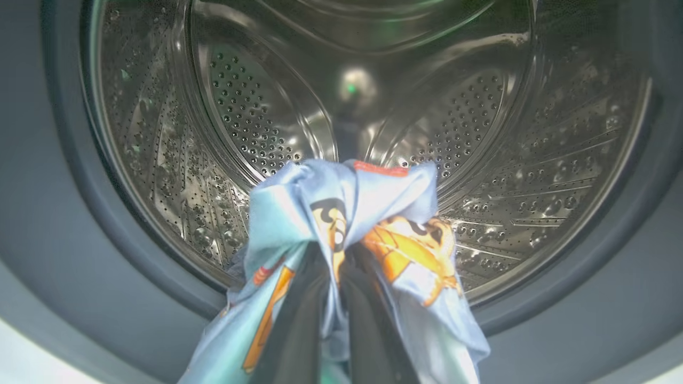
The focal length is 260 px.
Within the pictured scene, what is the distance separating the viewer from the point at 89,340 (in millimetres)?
116

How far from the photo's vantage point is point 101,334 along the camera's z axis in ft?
0.398

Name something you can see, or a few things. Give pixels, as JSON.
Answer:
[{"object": "clothes", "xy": [298, 213]}]

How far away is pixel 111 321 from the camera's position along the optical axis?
128mm

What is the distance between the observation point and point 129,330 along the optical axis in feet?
0.436
